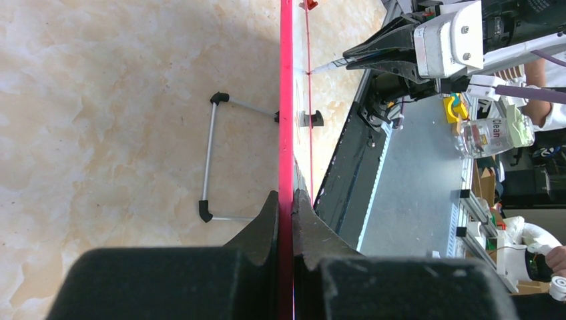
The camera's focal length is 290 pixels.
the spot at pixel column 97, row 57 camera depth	28 centimetres.
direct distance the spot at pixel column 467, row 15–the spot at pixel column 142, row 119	30 centimetres.
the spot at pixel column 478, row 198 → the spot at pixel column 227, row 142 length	86 centimetres.
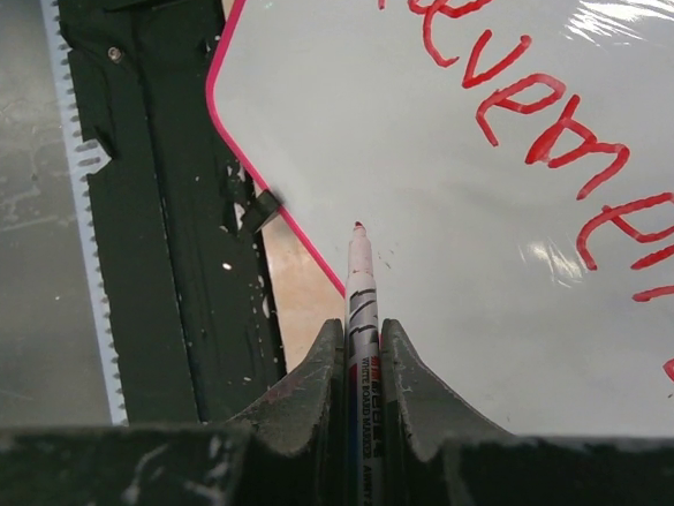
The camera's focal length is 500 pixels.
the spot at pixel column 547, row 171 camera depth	18 centimetres.
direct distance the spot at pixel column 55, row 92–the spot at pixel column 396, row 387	39 centimetres.
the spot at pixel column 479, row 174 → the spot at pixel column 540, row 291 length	6 centimetres.
